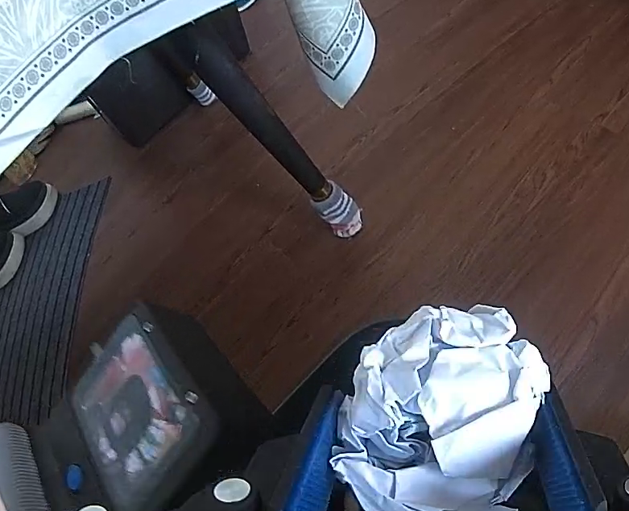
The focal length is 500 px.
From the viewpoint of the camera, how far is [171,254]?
33.57 inches

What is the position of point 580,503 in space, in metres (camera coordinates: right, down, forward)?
(0.042, 0.042, 0.065)

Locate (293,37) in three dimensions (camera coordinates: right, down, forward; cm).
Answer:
(-7.1, -51.7, 111.1)

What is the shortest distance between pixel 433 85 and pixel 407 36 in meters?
0.19

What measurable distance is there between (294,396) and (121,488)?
0.647 feet

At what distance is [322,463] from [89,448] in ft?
0.35

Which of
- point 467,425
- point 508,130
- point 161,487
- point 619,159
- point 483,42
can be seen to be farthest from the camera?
point 483,42

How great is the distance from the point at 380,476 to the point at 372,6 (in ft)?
3.90

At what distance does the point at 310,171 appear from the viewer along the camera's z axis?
2.120 feet

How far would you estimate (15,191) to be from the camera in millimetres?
1075

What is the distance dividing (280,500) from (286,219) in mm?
729

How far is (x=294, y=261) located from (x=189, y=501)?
67.3cm

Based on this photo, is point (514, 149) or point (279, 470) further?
point (514, 149)

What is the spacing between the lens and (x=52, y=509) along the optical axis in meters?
0.14

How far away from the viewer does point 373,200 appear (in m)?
0.76

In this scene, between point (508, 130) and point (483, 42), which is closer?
point (508, 130)

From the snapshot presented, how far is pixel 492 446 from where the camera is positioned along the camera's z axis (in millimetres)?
88

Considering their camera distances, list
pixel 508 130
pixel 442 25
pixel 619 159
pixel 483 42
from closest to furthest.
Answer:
pixel 619 159
pixel 508 130
pixel 483 42
pixel 442 25

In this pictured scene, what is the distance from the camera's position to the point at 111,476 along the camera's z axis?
14.3cm

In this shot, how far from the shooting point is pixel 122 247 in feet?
3.00

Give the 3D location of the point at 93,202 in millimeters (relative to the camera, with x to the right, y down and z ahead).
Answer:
(-506, -116, 1033)

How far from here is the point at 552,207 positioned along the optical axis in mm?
647
